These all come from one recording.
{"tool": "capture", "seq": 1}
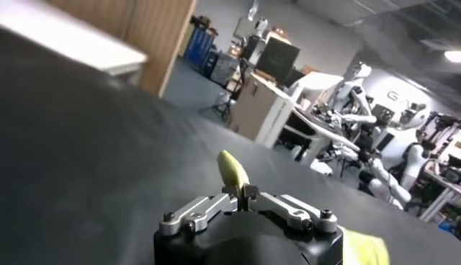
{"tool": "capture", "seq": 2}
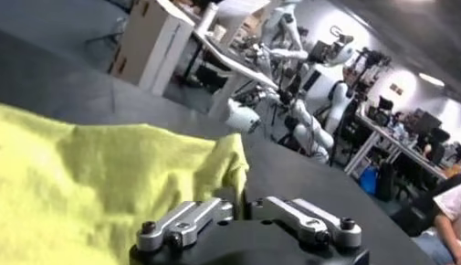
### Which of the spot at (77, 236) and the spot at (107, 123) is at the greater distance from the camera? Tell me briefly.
The farther one is the spot at (107, 123).

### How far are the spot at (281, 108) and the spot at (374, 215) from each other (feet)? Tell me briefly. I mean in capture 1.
Estimated: 2.4 feet.

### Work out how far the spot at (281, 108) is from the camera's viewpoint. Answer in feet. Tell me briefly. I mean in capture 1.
Its depth is about 4.1 feet.

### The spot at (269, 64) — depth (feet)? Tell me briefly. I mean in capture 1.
I'd say 7.2 feet.

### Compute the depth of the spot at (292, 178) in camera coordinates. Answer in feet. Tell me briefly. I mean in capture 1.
It's 1.5 feet away.

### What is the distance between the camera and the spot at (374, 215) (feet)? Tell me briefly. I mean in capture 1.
I'd estimate 1.9 feet.

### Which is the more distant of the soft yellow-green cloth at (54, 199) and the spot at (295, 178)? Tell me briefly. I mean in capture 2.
The spot at (295, 178), it's more distant.

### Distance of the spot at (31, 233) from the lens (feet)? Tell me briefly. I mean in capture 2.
The spot at (31, 233) sits about 0.8 feet away.

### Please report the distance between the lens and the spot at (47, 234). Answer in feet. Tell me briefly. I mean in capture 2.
I'd estimate 0.9 feet.

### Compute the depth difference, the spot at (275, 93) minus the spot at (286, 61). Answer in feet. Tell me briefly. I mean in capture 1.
That's about -3.0 feet.

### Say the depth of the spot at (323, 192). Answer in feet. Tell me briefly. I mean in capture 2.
Approximately 1.9 feet.

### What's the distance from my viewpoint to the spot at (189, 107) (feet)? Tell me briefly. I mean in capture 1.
I'd say 9.3 feet.

